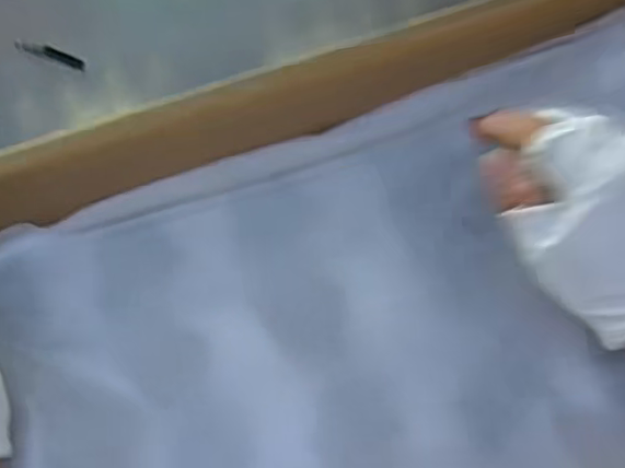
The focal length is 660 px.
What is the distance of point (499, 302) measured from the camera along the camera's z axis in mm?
452

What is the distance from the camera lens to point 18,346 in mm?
405

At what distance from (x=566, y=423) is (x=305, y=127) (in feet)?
0.813

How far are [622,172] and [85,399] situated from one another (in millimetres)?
324

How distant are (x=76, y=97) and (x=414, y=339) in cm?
28.5

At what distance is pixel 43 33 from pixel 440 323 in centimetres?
33.4

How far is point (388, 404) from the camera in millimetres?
430

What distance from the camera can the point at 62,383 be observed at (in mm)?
398

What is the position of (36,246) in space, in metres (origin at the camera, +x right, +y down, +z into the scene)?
(-0.195, 0.009, 0.441)

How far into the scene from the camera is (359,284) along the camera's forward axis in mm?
449

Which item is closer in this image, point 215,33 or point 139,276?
point 139,276

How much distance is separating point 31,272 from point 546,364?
13.65 inches

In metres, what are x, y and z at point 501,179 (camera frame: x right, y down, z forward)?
(0.096, -0.026, 0.378)

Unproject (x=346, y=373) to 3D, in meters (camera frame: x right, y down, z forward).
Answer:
(0.020, 0.093, 0.435)

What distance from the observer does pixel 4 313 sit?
0.417 metres

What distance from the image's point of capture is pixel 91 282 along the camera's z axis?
0.429 metres

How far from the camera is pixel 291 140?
0.458m

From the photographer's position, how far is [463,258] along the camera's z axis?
0.455 metres

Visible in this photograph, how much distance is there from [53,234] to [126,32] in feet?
0.496
